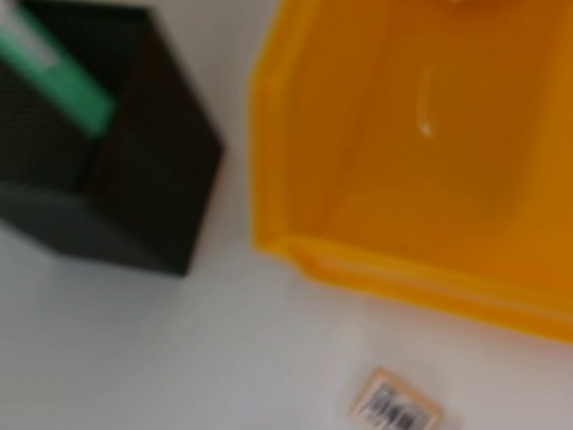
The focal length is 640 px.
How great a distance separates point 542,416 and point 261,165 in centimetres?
15.0

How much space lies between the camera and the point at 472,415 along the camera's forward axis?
0.262 metres

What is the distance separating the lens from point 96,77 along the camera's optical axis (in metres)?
0.255

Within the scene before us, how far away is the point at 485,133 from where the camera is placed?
304mm

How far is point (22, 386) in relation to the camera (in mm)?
301

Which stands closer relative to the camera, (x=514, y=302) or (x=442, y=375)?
(x=514, y=302)

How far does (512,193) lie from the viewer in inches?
11.46

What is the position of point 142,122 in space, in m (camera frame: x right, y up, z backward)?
(-0.056, 0.036, -0.247)

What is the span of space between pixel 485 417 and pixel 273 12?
23.1 centimetres

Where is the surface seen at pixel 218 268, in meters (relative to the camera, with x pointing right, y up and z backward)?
(-0.032, -0.025, -0.304)

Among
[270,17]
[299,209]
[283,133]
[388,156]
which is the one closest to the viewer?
[283,133]

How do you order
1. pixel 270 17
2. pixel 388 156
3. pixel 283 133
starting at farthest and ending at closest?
pixel 270 17 > pixel 388 156 > pixel 283 133

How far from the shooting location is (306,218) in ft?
0.888

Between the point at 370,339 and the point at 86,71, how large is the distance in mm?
162

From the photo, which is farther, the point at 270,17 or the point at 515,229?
the point at 270,17

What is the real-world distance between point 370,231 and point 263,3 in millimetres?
148

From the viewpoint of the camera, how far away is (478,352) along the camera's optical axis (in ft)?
0.887

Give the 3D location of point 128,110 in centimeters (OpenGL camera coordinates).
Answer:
(-5.8, 3.8, -23.5)

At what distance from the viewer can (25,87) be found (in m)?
0.265

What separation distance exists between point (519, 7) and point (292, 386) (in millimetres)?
217

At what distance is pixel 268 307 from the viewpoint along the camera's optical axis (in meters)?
0.293

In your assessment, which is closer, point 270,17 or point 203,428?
point 203,428

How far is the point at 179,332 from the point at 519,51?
0.696 ft
